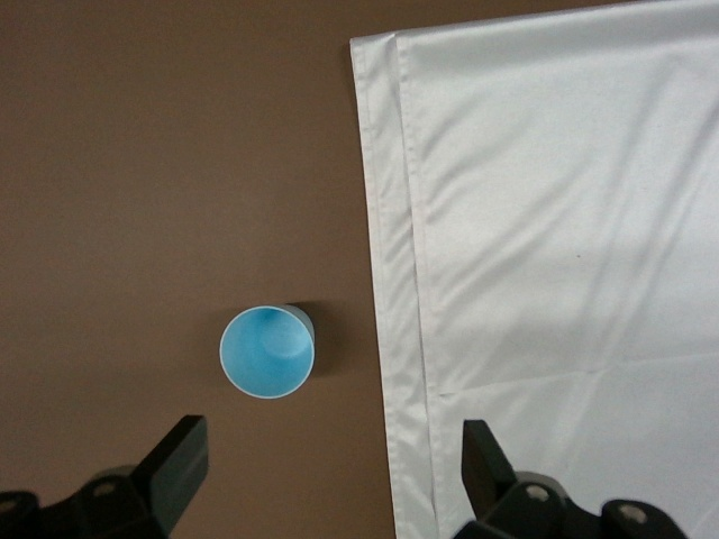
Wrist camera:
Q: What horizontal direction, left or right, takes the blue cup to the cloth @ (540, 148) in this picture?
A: Right
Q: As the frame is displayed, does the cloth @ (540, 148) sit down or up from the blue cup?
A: Up
